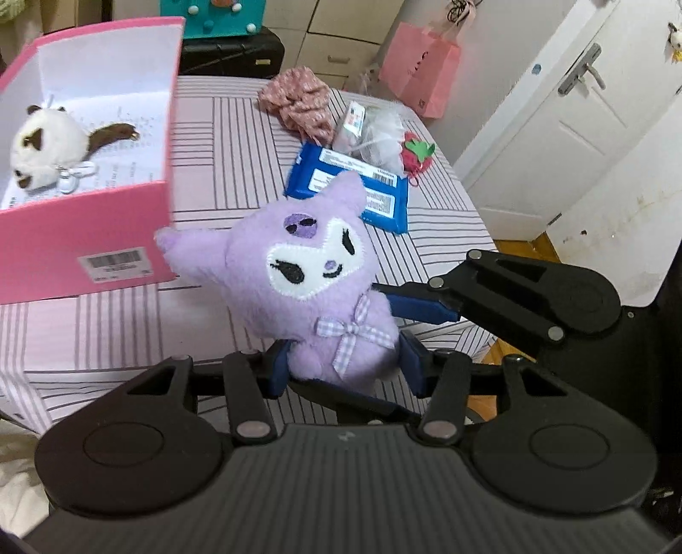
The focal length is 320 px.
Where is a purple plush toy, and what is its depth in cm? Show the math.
Position in the image: (297, 268)
Endpoints: (258, 209), (311, 379)
Size in pixels = sqrt((311 - 258)**2 + (379 - 209)**2) = 178 px
Actual size ~ 7.7 cm
Distance from the camera = focal length * actual size / size in pixels = 320 * 7.7 / 178 = 13.8 cm
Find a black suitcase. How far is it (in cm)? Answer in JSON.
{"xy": [256, 56], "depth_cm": 76.5}
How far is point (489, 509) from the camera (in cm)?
3.5
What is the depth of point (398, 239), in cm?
33.2
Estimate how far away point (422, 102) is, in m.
0.89
